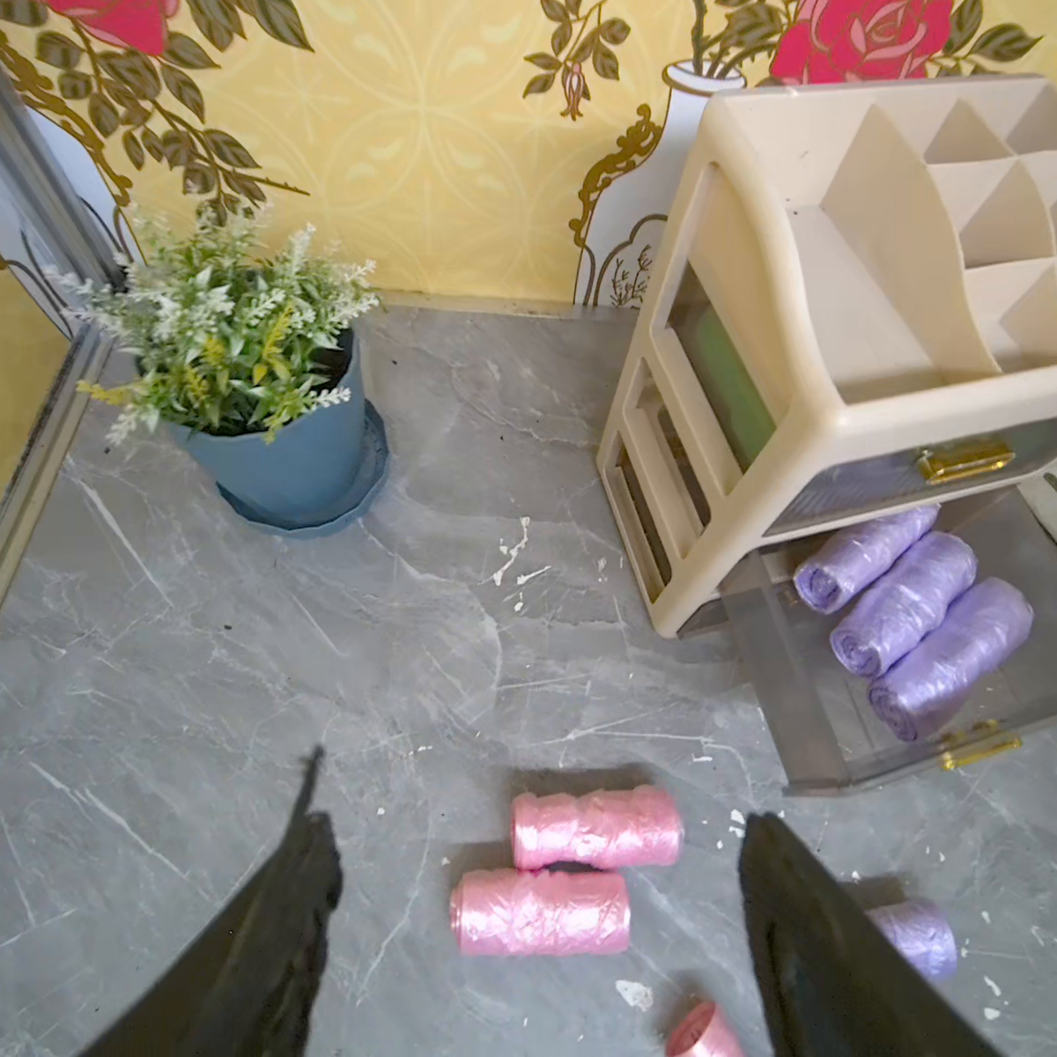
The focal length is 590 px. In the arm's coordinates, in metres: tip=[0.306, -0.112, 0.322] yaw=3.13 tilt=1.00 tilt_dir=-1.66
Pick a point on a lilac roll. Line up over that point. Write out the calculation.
Lilac roll: at (900, 610)
Where the gripper would land: (476, 870)
Error right in the picture ≈ 0.233 m
Error up in the picture ≈ 0.120 m
Picture right, in the arm's axes = (cos(yaw), sin(yaw)) = (cos(3.13), sin(3.13)) = (-1.000, 0.012)
Picture up, in the arm's axes = (-sin(yaw), cos(yaw)) = (-0.012, -1.000)
Move = error right * picture right + error up * picture up = 0.233 * (-1.000, 0.012) + 0.120 * (-0.012, -1.000) = (-0.234, -0.117) m
Target = tip + move = (0.306, -0.112) + (-0.234, -0.117) = (0.072, -0.229) m
Length of the move = sqrt((-0.234)^2 + (-0.117)^2) = 0.262 m
Lined up before the move (within 0.02 m)? 0.262 >= 0.02, so no
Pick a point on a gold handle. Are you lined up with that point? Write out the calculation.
Gold handle: at (959, 460)
Where the gripper would land: (476, 870)
Error right in the picture ≈ 0.214 m
Error up in the picture ≈ 0.155 m
Picture right, in the arm's axes = (cos(yaw), sin(yaw)) = (cos(3.13), sin(3.13)) = (-1.000, 0.012)
Picture up, in the arm's axes = (-sin(yaw), cos(yaw)) = (-0.012, -1.000)
Move = error right * picture right + error up * picture up = 0.214 * (-1.000, 0.012) + 0.155 * (-0.012, -1.000) = (-0.216, -0.152) m
Target = tip + move = (0.306, -0.112) + (-0.216, -0.152) = (0.090, -0.264) m
Length of the move = sqrt((-0.216)^2 + (-0.152)^2) = 0.264 m
Lined up (within 0.02 m)? 0.264 >= 0.02, so no
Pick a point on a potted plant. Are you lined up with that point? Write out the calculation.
Potted plant: at (231, 321)
Where the gripper would land: (476, 870)
Error right in the picture ≈ -0.149 m
Error up in the picture ≈ 0.244 m
Picture right, in the arm's axes = (cos(yaw), sin(yaw)) = (cos(3.13), sin(3.13)) = (-1.000, 0.012)
Picture up, in the arm's axes = (-sin(yaw), cos(yaw)) = (-0.012, -1.000)
Move = error right * picture right + error up * picture up = -0.149 * (-1.000, 0.012) + 0.244 * (-0.012, -1.000) = (0.146, -0.246) m
Target = tip + move = (0.306, -0.112) + (0.146, -0.246) = (0.452, -0.358) m
Length of the move = sqrt(0.146^2 + (-0.246)^2) = 0.286 m
Lined up (within 0.02 m)? 0.286 >= 0.02, so no
